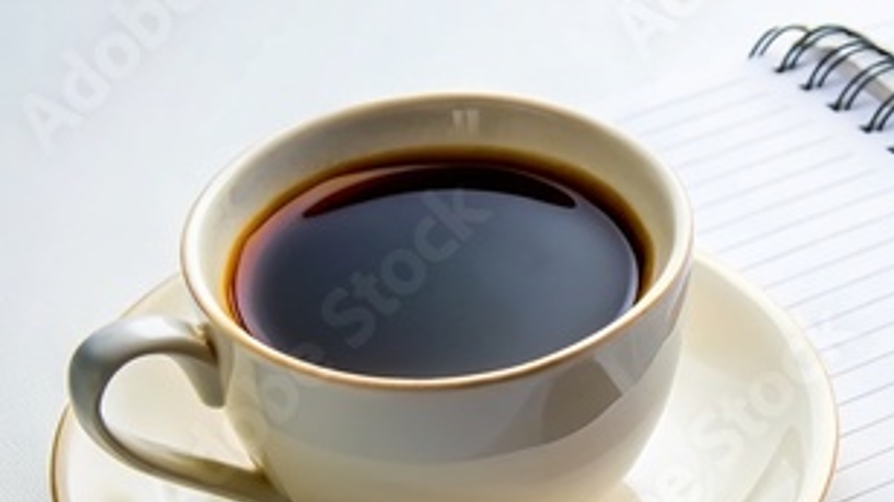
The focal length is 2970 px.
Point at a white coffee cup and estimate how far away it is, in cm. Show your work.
Pixel: (413, 425)
Endpoints: (76, 413), (674, 314)
Apparent span = sqrt((674 - 76)**2 + (413 - 314)**2) = 606 px
Actual span ~ 10.2 cm
Distance from the camera = focal length * actual span / apparent span = 2970 * 10.2 / 606 = 50.0 cm
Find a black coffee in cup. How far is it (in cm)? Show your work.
Pixel: (436, 265)
Endpoints: (233, 282), (642, 251)
Apparent span = sqrt((642 - 233)**2 + (282 - 251)**2) = 410 px
Actual span ~ 7.2 cm
Distance from the camera = focal length * actual span / apparent span = 2970 * 7.2 / 410 = 52.2 cm
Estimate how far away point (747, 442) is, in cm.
54.4
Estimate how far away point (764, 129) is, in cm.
63.0
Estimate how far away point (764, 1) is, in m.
0.716
